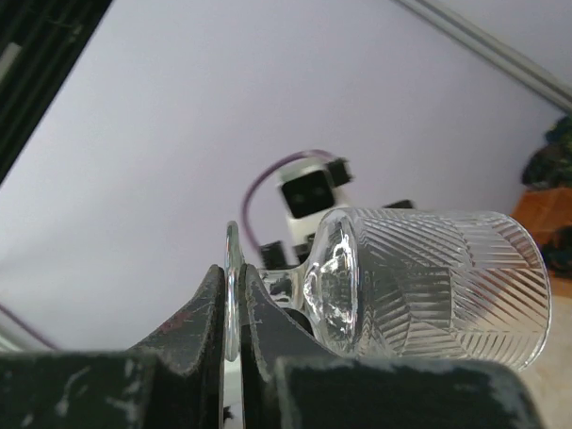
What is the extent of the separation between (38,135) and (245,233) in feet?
1.534

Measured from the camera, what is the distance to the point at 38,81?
2293mm

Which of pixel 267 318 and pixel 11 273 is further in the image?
pixel 11 273

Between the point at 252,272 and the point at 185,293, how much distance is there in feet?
2.370

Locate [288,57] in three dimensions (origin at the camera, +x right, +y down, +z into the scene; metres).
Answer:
(0.004, -0.305, 0.797)

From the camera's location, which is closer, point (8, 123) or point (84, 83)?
point (84, 83)

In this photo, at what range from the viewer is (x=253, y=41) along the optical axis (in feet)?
2.599

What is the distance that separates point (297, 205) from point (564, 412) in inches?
18.16

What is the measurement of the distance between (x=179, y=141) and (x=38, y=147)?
11.53 inches

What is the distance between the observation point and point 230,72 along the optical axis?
79.3cm

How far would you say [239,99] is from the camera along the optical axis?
2.612 ft

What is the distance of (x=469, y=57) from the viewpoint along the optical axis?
81.5 cm

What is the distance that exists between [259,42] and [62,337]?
0.721 meters

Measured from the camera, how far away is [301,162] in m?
0.353

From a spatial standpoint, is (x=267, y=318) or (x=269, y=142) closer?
(x=267, y=318)

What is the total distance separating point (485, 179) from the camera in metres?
0.828

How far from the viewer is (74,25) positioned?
2312 millimetres

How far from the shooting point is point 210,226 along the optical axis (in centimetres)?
80.6

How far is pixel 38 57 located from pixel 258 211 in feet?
7.164

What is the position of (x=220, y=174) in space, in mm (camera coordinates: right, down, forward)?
(-130, -79, 802)

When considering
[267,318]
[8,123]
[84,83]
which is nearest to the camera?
[267,318]

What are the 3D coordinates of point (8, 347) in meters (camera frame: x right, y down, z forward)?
(-0.562, 0.269, 0.765)

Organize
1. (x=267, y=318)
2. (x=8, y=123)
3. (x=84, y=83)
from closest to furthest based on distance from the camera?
(x=267, y=318)
(x=84, y=83)
(x=8, y=123)
